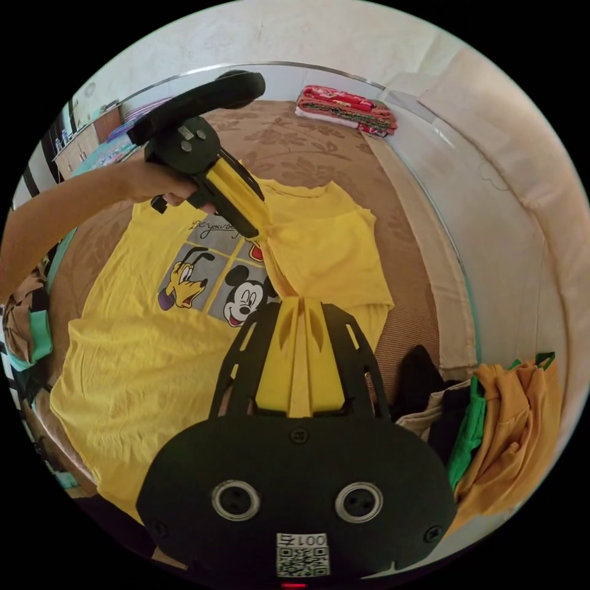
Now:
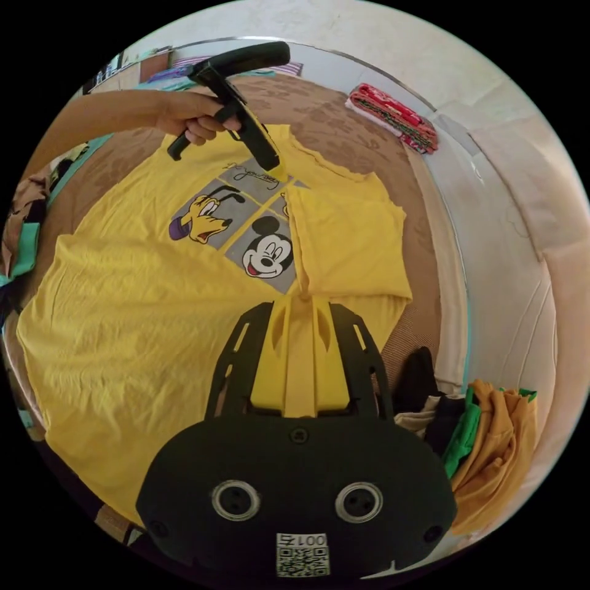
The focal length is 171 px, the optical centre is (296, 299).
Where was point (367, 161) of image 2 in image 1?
[326, 169]
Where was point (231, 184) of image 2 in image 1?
[199, 244]
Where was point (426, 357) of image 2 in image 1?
[422, 355]
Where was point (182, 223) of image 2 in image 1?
[168, 293]
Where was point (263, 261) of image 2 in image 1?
[241, 310]
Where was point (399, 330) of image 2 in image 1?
[388, 337]
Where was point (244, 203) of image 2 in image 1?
[214, 260]
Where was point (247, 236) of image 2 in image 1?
[223, 290]
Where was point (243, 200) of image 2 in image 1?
[213, 257]
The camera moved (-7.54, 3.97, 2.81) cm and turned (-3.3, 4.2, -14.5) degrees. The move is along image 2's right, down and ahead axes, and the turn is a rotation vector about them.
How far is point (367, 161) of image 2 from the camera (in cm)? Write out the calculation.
Same point in image 1: (326, 169)
Lens distortion: too large to triangulate
Depth by eye ≈ 51.4 cm
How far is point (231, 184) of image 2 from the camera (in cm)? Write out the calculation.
Same point in image 1: (199, 244)
Lens distortion: too large to triangulate
Depth by eye ≈ 31.5 cm
